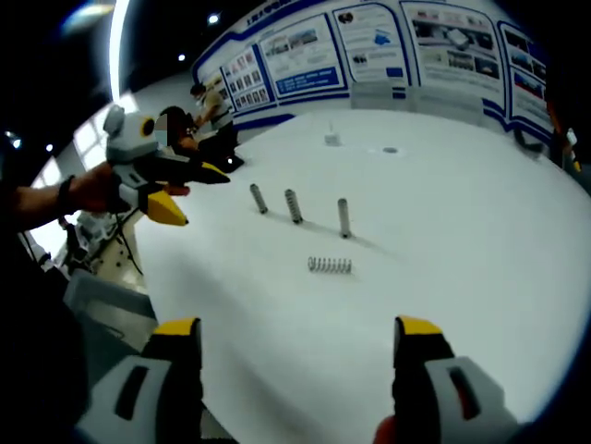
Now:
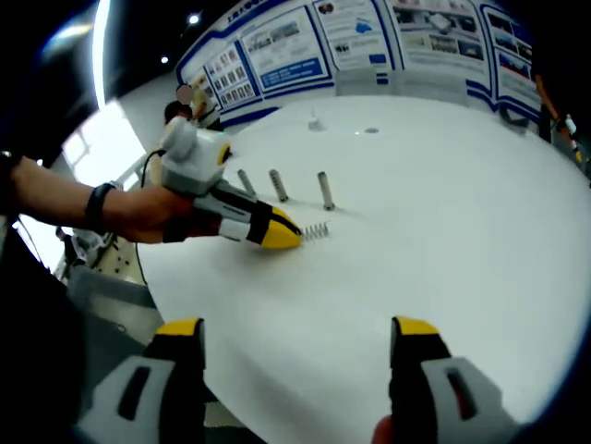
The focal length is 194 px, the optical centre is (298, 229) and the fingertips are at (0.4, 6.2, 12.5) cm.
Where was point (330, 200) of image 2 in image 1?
[347, 228]
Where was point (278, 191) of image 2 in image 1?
[293, 211]
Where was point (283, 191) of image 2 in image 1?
[298, 212]
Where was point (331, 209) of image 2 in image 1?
[348, 237]
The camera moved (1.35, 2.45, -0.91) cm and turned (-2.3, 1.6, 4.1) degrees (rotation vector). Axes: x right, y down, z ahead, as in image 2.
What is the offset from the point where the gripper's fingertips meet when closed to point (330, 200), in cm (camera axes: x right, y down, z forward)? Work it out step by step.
In image 1: (347, 228)
Lens distortion: small
Corrected for the turn = (347, 228) rotated by (2.3, -1.6, -4.1) degrees = (341, 217)
Shift in y = 217 − 200 = 17 px
Pixels from centre = 217 − 229 = -12 px
Depth = (focal length × move down − pixels from centre × move ahead) ÷ shift = (194 × 2.45 − (-12) × (-0.91)) ÷ 17 = (475.3 − 10.92) ÷ 17 = 464.38 ÷ 17 = 27.3 cm
Right of the camera = (x − centre x) × depth ÷ focal length = (330 − 298) × 27.3 ÷ 194 = 4.5 cm
Down from the camera = (y − centre y) × depth ÷ focal length = (200 − 229) × 27.3 ÷ 194 = -4.1 cm
Offset = (right, down, depth) − fingertips = (4.5, -4.1, 27.3) − (0.4, 6.2, 12.5) = (4.1, -10.3, 14.8) cm
Is that point where the fingertips would close? no
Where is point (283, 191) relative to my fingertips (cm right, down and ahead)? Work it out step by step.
In image 1: (298, 212)
Lens distortion: too large to triangulate
Estimated depth ≈ 30.6 cm
Right of the camera = (x − centre x) × depth ÷ focal length = (283 − 298) × 30.6 ÷ 194 = -2.4 cm
Down from the camera = (y − centre y) × depth ÷ focal length = (191 − 229) × 30.6 ÷ 194 = -6.0 cm
Offset = (right, down, depth) − fingertips = (-2.4, -6.0, 30.6) − (0.4, 6.2, 12.5) = (-2.8, -12.2, 18.1) cm
Is that point where the fingertips would close? no
